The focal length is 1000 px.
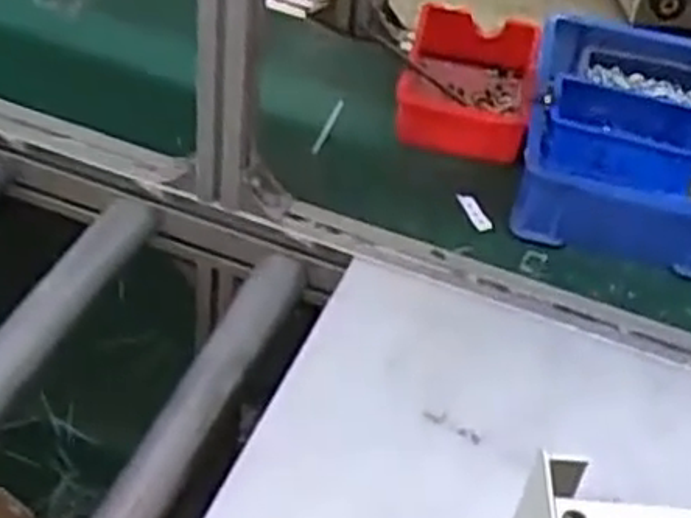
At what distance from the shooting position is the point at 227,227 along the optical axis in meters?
0.912

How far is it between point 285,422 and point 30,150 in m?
0.404

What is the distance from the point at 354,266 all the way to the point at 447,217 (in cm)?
11.5

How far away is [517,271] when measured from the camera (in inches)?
34.68

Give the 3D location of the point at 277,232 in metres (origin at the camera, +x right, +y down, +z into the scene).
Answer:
(-0.060, -0.024, 0.895)

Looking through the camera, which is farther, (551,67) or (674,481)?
(551,67)

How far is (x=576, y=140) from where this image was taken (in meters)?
0.913

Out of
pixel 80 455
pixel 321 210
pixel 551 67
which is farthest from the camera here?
pixel 80 455

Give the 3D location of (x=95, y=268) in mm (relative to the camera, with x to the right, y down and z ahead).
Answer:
(-208, 8, 843)

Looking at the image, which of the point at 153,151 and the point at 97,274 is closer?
the point at 97,274

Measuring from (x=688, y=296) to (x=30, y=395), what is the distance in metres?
1.108

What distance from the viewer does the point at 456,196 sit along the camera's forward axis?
37.12 inches

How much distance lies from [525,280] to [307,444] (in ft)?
0.863

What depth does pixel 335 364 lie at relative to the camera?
77.2 cm

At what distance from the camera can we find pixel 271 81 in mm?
1023

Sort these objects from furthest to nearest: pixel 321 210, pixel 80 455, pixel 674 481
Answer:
pixel 80 455
pixel 321 210
pixel 674 481

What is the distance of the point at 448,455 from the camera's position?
29.00 inches

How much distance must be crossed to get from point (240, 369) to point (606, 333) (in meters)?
0.308

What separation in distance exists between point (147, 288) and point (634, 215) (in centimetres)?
119.3

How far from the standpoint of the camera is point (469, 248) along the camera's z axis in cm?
89.5

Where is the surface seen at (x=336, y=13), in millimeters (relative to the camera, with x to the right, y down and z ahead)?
(-10, -282, 1142)

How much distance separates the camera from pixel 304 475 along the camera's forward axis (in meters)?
0.719

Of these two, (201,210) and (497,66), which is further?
(497,66)
